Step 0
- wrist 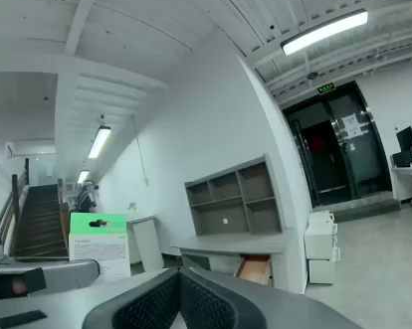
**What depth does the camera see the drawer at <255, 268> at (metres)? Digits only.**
0.81

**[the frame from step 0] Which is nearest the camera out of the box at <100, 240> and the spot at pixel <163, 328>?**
spot at pixel <163, 328>

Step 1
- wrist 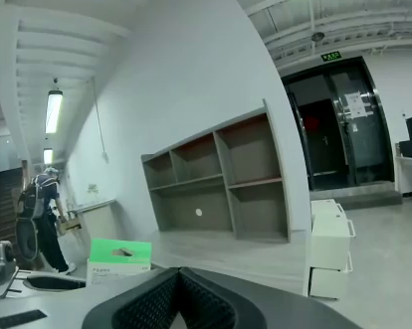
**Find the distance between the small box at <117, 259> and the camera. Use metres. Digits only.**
0.12

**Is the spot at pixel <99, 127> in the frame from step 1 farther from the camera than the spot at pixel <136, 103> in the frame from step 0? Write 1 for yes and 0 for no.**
0

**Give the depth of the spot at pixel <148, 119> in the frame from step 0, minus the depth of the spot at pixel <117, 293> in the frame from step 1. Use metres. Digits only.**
2.16

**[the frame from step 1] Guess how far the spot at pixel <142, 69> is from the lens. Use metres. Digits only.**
1.15

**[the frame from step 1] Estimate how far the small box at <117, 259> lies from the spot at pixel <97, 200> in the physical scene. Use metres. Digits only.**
2.22

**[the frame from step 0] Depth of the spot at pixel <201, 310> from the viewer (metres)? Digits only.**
0.06

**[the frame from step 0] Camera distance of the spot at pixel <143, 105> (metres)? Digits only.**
2.30

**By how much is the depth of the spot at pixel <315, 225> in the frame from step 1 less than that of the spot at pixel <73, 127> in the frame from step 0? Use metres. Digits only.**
1.06

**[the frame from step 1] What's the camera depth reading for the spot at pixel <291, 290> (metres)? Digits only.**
0.30

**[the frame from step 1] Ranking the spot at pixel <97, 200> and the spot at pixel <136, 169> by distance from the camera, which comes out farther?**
spot at pixel <97, 200>

